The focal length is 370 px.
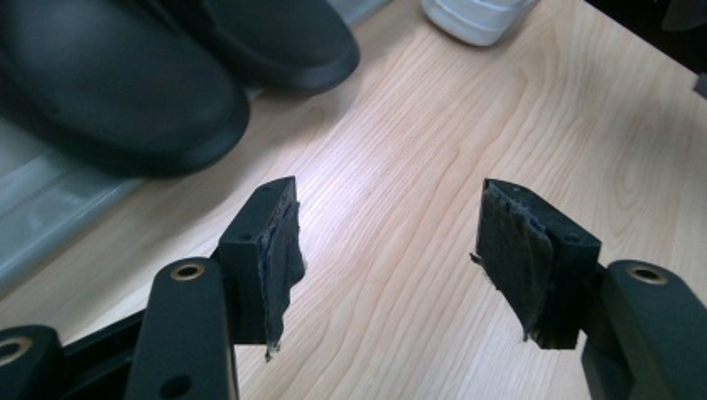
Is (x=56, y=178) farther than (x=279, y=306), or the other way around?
(x=56, y=178)

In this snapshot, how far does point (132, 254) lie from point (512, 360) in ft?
0.691

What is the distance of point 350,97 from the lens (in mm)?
268

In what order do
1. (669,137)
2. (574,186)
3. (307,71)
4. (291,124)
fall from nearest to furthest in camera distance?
(307,71), (291,124), (574,186), (669,137)

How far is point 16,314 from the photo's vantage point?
0.158m

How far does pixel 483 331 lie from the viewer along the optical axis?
209 millimetres

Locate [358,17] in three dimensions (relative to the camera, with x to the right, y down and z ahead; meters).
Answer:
(0.004, -0.153, 0.306)

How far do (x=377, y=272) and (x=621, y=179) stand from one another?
0.237 meters

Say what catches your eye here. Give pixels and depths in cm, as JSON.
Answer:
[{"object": "black slippers", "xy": [122, 75], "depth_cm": 18.4}]

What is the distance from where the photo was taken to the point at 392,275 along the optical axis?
0.211m

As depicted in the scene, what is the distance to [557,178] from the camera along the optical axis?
0.284 metres

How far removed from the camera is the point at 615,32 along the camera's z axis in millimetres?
424

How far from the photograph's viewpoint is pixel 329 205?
0.222m

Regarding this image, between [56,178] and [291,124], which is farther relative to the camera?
[291,124]

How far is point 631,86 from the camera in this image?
0.377m

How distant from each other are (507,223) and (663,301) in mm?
34

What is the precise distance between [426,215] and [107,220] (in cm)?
18.0

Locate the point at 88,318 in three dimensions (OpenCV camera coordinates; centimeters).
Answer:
(-12.0, 5.3, 16.4)
